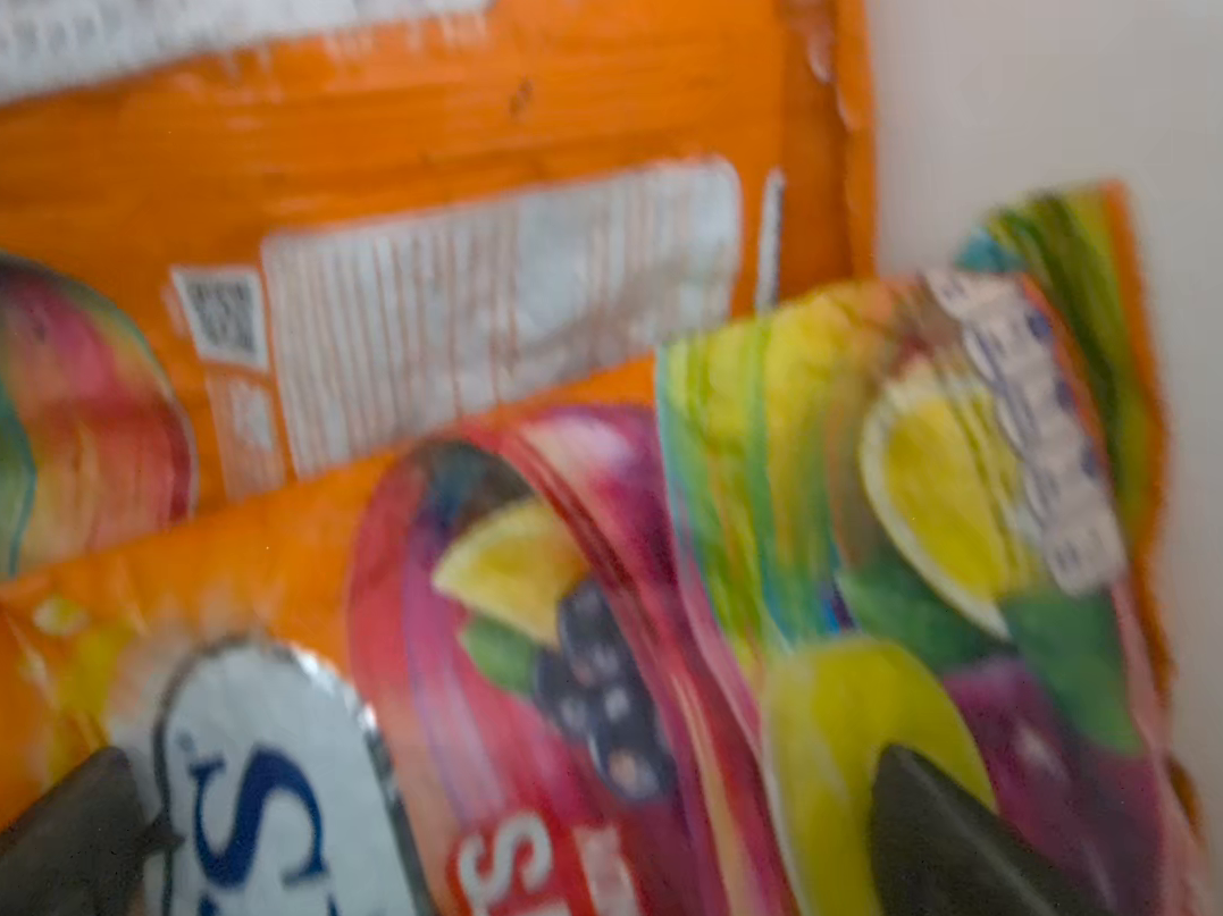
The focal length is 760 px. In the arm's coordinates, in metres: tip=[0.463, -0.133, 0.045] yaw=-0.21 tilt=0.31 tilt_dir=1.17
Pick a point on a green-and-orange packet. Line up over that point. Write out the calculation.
Green-and-orange packet: pixel (505, 692)
Going straight down, the gripper lands at: (503, 786)
Error right in the image ≈ 0.000 m
Error up in the image ≈ 0.013 m
Image right, in the arm's axes = (cos(yaw), sin(yaw)) = (cos(-0.21), sin(-0.21)) = (0.978, -0.208)
Image up, in the arm's axes = (-sin(yaw), cos(yaw)) = (0.208, 0.978)
Move = error right × image right + error up × image up = 0.000 × (0.978, -0.208) + 0.013 × (0.208, 0.978) = (0.003, 0.013) m
Target = tip + move = (0.463, -0.133) + (0.003, 0.013) = (0.466, -0.120) m
Length of the move = √(0.003² + 0.013²) = 0.013 m
Lined up already (within 0.02 m)? 0.013 < 0.02, so yes
